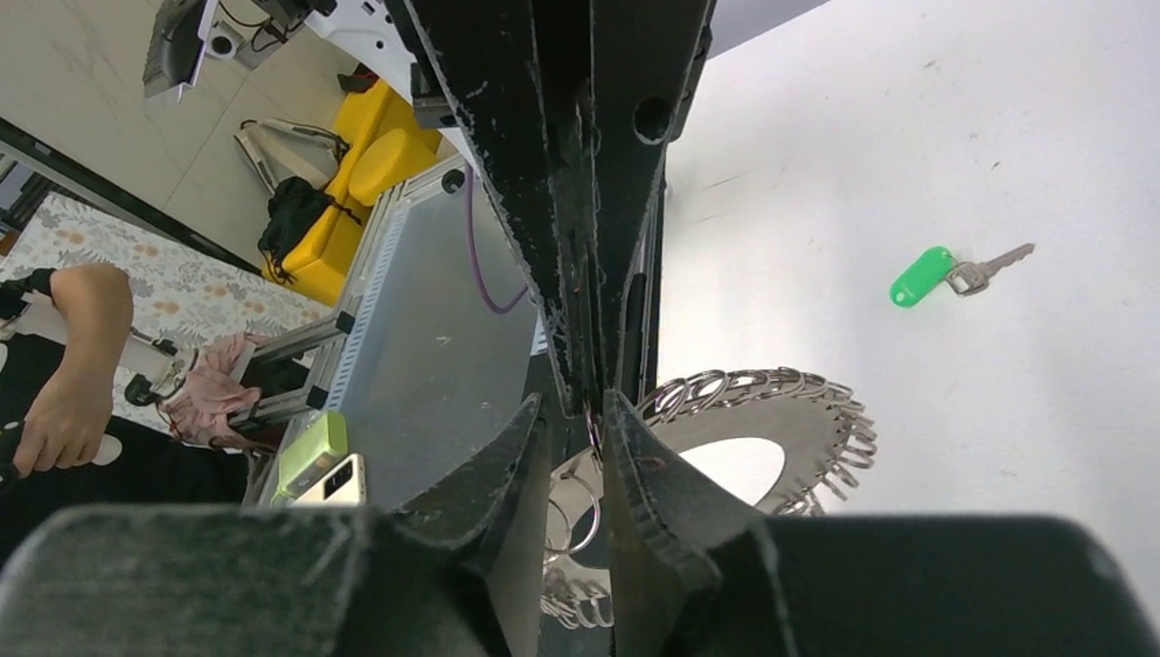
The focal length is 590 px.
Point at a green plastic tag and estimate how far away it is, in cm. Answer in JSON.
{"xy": [924, 274], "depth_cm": 39.8}
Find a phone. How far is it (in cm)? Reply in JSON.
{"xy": [339, 492], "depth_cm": 67.8}
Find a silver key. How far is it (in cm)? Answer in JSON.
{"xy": [969, 279], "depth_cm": 39.1}
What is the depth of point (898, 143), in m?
0.48
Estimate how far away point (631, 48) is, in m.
0.10
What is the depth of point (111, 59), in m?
2.23
